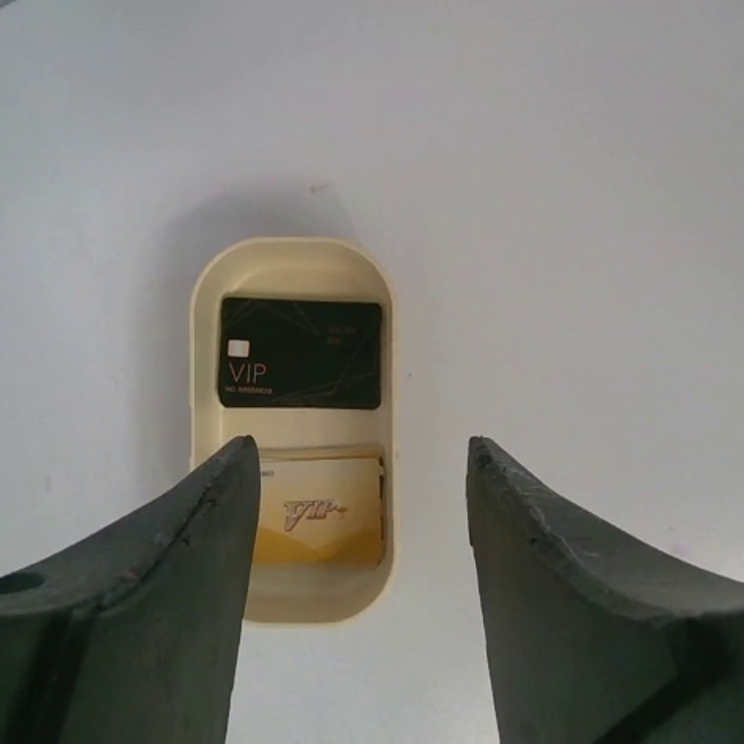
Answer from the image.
Straight-line from the fingertips, is the gold VIP card at (x=321, y=515) further than 6 in away?
[A] No [B] Yes
B
Relative to where the black VIP card at (x=302, y=353) is in the frame, is the gold VIP card at (x=321, y=515) up or down?
[A] up [B] down
B
Is the black VIP card at (x=302, y=353) currently to the left of your hand?
[A] No [B] Yes
B
